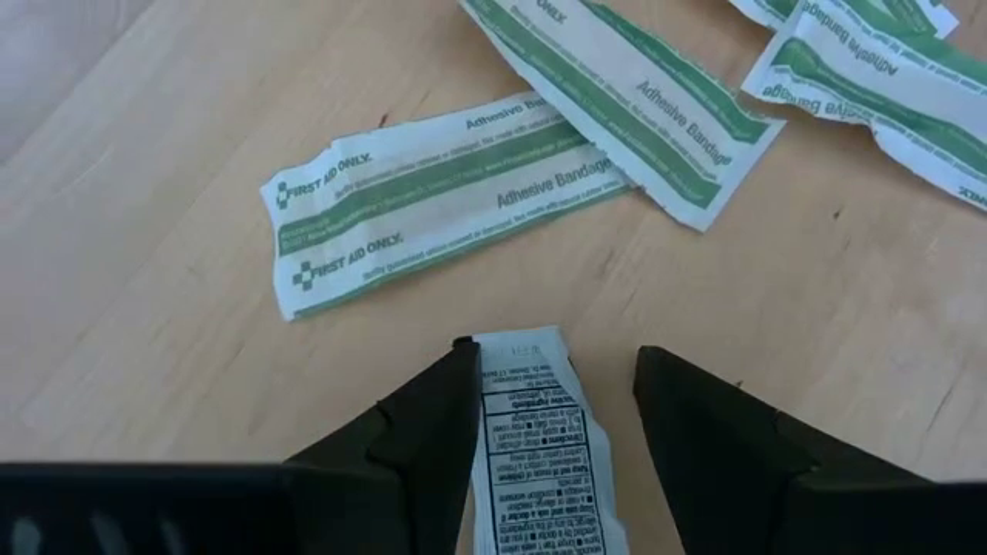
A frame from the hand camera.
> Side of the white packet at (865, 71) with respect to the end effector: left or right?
Right
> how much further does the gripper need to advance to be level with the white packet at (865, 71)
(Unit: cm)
~2.9 centimeters
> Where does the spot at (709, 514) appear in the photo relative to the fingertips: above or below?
Below
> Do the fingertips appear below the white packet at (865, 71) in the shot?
Yes
